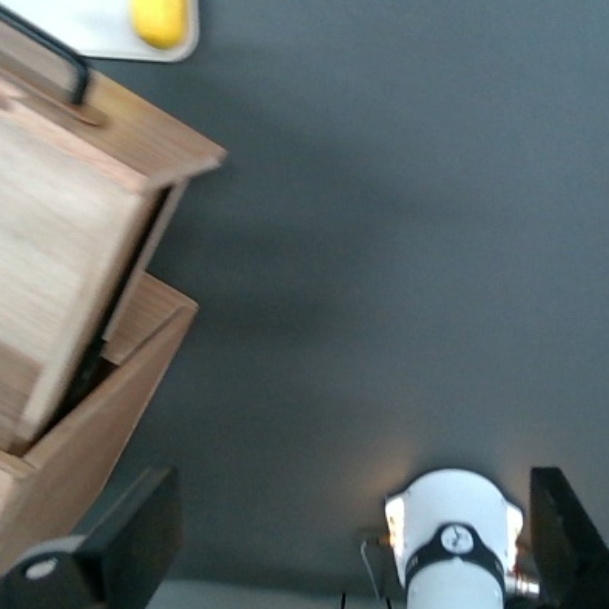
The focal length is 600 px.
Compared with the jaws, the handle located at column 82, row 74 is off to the left.
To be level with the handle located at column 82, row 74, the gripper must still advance 24 centimetres.
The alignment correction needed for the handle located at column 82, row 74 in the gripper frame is 18 centimetres left and 15 centimetres up.
